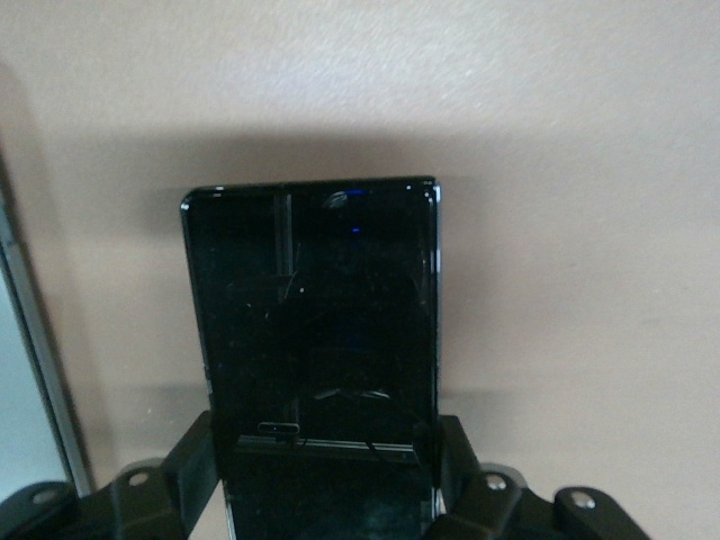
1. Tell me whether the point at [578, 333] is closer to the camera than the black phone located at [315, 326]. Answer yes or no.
No.
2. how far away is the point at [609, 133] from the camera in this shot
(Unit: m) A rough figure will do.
0.13m.
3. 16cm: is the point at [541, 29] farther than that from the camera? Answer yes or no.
No.
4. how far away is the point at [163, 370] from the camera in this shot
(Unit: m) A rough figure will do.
0.15m.
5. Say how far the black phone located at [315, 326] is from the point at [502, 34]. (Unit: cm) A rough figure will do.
10cm.
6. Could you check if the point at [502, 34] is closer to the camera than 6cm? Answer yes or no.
No.
